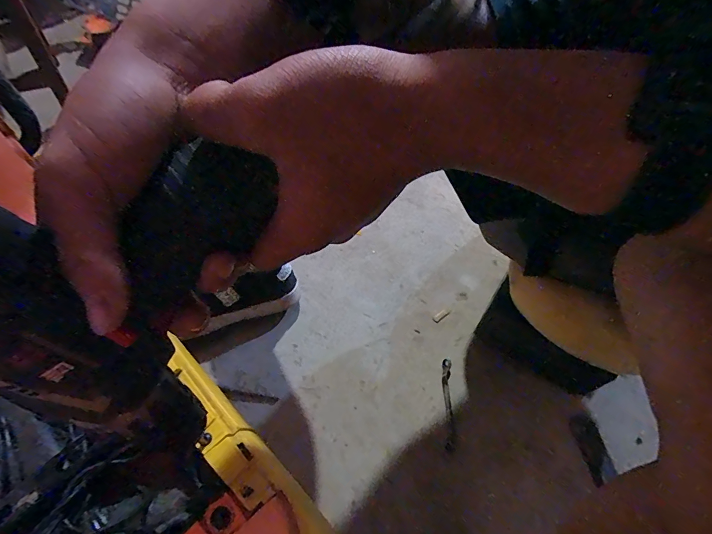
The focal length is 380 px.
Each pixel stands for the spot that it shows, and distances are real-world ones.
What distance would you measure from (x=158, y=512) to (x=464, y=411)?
43.6cm

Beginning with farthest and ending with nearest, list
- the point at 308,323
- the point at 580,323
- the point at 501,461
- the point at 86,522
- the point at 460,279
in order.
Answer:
the point at 460,279 > the point at 308,323 > the point at 501,461 > the point at 580,323 > the point at 86,522

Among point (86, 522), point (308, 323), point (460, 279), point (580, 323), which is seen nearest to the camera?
point (86, 522)

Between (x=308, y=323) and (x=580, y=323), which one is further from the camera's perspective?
(x=308, y=323)

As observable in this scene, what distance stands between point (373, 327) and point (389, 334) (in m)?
0.029

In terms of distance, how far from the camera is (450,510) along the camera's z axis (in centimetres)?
49.9

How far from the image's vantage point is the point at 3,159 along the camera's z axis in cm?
59.7

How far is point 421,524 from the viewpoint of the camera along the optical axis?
0.487 metres

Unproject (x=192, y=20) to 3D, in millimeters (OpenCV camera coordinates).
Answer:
(-74, -112, 171)

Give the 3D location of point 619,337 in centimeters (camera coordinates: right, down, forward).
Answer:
(30.8, 8.2, 44.0)

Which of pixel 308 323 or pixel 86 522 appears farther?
pixel 308 323

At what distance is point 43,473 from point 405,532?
40.2 cm

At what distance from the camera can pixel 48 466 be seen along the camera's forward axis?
282mm

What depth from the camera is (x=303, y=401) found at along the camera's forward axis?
1.872 ft

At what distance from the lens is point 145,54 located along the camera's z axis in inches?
6.17

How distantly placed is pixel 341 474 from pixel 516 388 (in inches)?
12.02

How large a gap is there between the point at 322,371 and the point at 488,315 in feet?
1.014

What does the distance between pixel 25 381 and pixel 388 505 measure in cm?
47.3

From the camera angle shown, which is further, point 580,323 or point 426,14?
point 580,323

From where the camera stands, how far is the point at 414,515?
0.493 m

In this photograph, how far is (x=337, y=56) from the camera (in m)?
0.139

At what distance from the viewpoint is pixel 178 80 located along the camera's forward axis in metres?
0.164

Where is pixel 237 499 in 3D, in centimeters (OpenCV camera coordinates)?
(-7.9, 15.5, 25.1)
